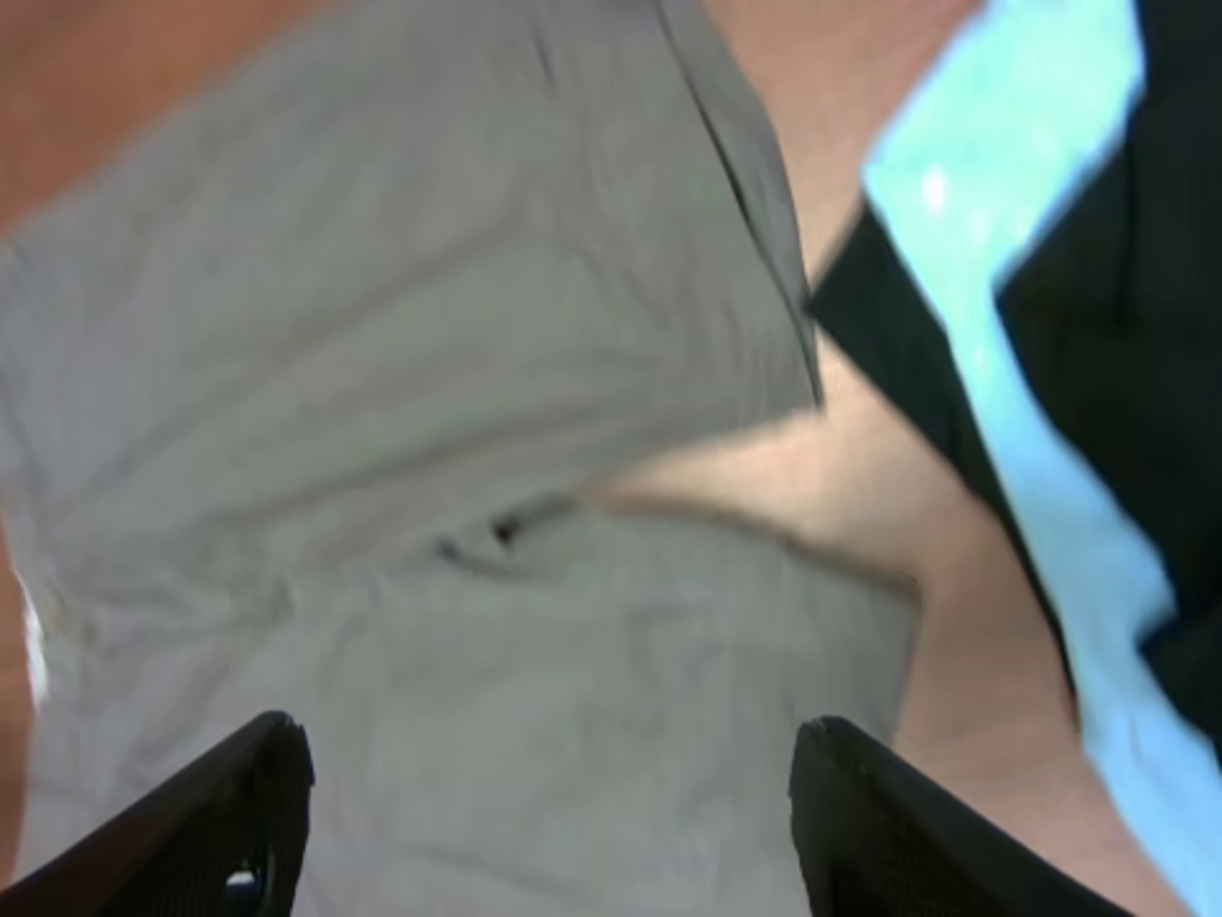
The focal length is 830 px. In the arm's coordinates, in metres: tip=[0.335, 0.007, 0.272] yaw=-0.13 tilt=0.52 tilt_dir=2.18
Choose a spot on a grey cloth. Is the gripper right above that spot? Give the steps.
Grey cloth: at (416, 289)
Going straight down, the gripper lands at: (782, 504)
Offset right in the image ≈ -0.184 m
Offset up in the image ≈ 0.101 m
Image right, in the arm's axes = (cos(yaw), sin(yaw)) = (cos(-0.13), sin(-0.13)) = (0.992, -0.130)
Image up, in the arm's axes = (-sin(yaw), cos(yaw)) = (0.130, 0.992)
Move = offset right × image right + offset up × image up = -0.184 × (0.992, -0.130) + 0.101 × (0.130, 0.992) = (-0.169, 0.124) m
Goal = tip + move = (0.335, 0.007) + (-0.169, 0.124) = (0.166, 0.131) m
Length of the move = √((-0.169)² + 0.124²) = 0.210 m
Lined up (within 0.02 m)? 0.210 ≥ 0.02, so no
